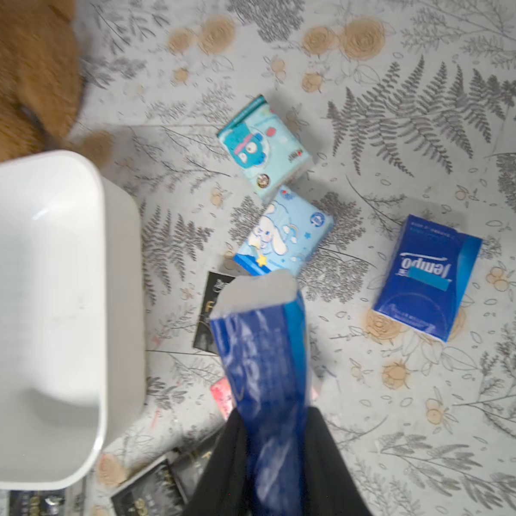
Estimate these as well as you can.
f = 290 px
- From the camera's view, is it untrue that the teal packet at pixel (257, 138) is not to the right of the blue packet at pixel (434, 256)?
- No.
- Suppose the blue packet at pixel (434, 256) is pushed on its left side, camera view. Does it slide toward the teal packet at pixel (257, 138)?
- No.
